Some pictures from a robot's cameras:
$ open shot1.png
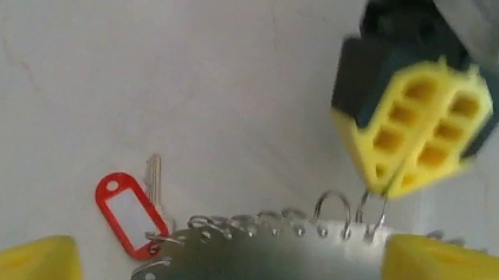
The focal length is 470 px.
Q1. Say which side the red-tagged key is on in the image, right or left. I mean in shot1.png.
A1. Left.

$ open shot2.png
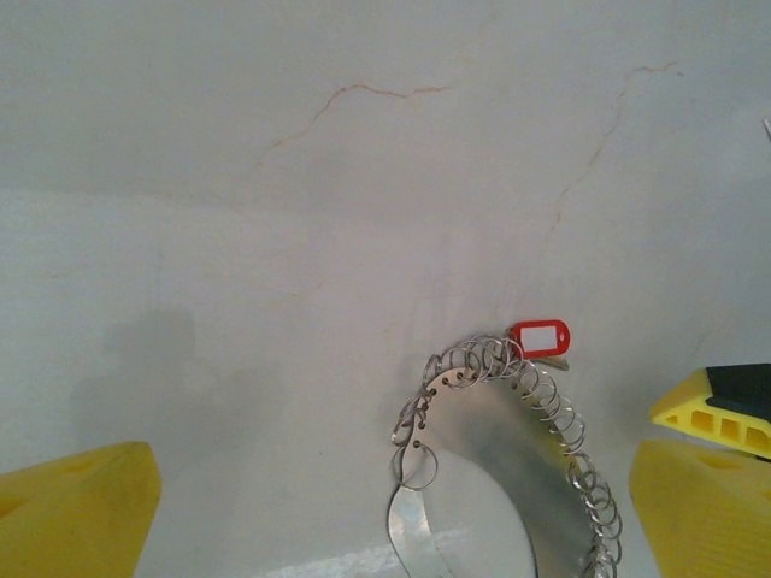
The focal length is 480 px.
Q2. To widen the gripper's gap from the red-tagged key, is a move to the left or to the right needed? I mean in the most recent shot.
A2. Left.

